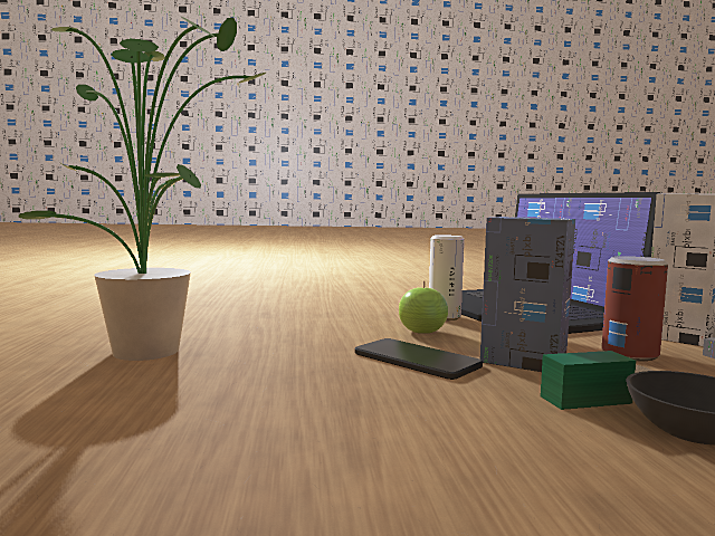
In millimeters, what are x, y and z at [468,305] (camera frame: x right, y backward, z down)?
(192, -922, 65)

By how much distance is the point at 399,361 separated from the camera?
608 millimetres

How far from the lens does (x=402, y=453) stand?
1.303 ft

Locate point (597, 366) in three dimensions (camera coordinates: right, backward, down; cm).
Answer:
(22.1, -49.2, 9.1)

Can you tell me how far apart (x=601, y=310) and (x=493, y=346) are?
0.370 metres

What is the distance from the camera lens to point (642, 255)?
82.7cm

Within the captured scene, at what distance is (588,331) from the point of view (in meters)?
0.790

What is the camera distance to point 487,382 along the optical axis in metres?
0.560

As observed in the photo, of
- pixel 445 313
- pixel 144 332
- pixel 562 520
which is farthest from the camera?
pixel 445 313

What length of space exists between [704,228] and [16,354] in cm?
87.9

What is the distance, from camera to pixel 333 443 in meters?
0.412

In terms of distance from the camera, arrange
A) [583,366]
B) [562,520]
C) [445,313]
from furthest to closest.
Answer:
[445,313] → [583,366] → [562,520]

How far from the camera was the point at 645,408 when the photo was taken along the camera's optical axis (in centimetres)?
43.3

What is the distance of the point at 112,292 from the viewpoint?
0.594 metres

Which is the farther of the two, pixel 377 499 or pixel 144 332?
pixel 144 332

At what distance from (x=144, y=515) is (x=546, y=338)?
0.439m

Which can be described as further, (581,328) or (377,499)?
(581,328)

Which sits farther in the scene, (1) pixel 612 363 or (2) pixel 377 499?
(1) pixel 612 363

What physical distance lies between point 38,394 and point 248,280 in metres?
0.745

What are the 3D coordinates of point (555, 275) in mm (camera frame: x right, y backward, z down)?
(215, -579, 8)

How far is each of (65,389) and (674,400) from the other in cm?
57.0

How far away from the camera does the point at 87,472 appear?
0.362 m

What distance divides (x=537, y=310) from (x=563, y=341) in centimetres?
5.5
